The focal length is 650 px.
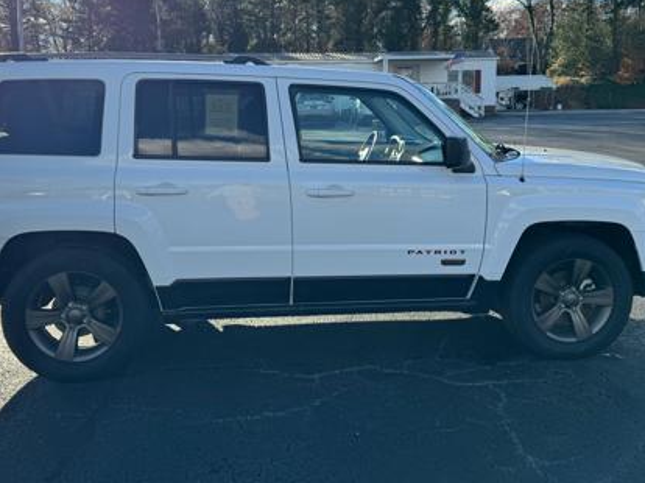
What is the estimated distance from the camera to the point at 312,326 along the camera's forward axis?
515 cm

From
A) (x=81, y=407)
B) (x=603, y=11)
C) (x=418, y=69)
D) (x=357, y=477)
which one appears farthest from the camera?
(x=603, y=11)

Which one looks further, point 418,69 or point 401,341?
point 418,69

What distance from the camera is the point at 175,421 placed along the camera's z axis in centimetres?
371

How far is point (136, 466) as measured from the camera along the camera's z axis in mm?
3289

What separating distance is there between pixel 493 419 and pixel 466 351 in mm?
975

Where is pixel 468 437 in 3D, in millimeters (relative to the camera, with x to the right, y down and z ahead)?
(784, 1048, 3529)

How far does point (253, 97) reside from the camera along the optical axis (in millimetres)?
4052

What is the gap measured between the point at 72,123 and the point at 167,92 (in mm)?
608

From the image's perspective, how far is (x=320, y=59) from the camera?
41.5 meters

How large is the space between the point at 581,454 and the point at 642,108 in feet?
187

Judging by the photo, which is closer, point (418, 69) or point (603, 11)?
point (418, 69)

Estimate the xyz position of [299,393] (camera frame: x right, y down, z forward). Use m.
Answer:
(-0.14, 0.93, 4.03)

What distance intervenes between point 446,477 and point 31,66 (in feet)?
11.0

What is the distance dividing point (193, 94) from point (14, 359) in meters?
2.27

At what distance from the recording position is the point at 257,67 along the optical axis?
4.13 meters

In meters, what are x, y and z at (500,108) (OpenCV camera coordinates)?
(14.30, -10.70, 51.20)

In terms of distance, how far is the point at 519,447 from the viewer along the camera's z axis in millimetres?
3431

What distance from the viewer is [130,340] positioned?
411cm

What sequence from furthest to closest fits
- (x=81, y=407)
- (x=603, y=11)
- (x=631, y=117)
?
(x=603, y=11) > (x=631, y=117) > (x=81, y=407)

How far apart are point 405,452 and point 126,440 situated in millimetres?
1486

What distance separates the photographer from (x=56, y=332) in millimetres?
4606

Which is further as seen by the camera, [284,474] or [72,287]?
[72,287]
